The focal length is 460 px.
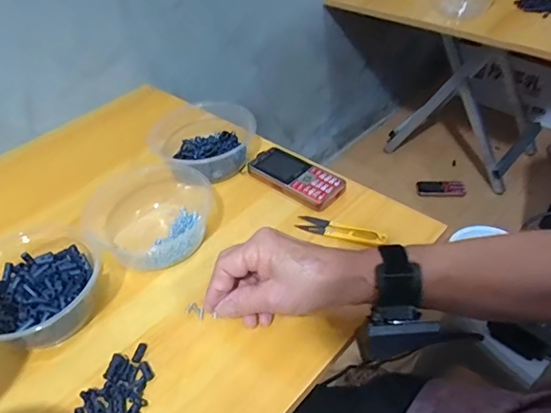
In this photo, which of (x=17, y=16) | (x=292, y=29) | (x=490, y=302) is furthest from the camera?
(x=292, y=29)

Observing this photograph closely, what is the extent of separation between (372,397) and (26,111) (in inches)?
25.66

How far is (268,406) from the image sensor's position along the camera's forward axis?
41.9 centimetres

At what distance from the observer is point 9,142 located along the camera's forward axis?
72.4cm

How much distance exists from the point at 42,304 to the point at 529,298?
44.4 centimetres

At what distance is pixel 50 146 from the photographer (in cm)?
74.9

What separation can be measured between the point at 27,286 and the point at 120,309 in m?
0.097

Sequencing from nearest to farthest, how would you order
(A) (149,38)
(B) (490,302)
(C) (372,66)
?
1. (B) (490,302)
2. (A) (149,38)
3. (C) (372,66)

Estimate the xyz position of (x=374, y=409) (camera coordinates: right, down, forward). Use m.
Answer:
(0.100, 0.206, 0.467)

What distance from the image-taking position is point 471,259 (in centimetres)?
37.1

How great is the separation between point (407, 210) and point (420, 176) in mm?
918

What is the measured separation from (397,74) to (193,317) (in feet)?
3.900

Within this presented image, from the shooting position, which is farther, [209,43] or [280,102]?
[280,102]

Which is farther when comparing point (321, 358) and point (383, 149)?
point (383, 149)

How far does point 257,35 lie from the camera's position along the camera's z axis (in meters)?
1.008

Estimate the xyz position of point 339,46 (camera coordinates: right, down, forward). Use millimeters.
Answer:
(177, -441, 1276)

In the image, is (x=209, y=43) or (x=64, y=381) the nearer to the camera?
(x=64, y=381)

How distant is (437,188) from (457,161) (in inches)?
7.05

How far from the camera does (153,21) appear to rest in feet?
2.689

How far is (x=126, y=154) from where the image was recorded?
79.8 cm

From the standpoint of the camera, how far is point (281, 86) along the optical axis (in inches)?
44.88

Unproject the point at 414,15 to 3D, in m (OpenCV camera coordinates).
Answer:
(0.304, -0.419, 1.011)

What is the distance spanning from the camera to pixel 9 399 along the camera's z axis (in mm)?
421
